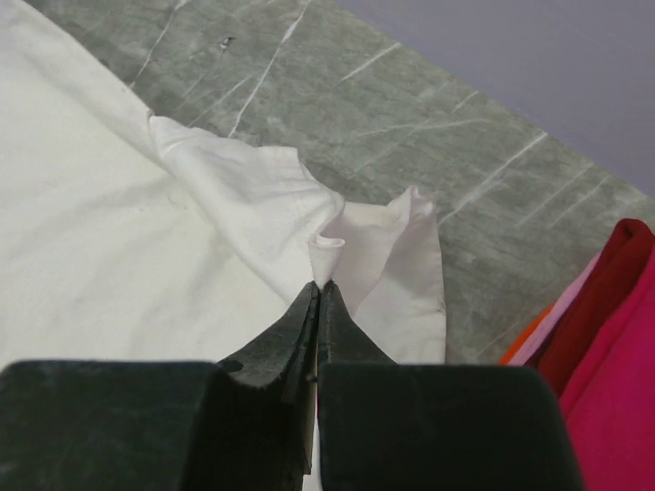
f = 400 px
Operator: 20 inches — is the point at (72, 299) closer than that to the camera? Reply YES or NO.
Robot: YES
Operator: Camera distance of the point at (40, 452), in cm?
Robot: Somewhere near 3.0 centimetres.
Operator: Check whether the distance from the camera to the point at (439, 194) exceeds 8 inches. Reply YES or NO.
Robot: YES
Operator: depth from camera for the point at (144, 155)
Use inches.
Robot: 12.9 inches.
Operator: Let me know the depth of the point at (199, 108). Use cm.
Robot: I'd say 33.8 centimetres.
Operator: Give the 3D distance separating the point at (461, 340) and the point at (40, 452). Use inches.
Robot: Just about 12.0 inches.
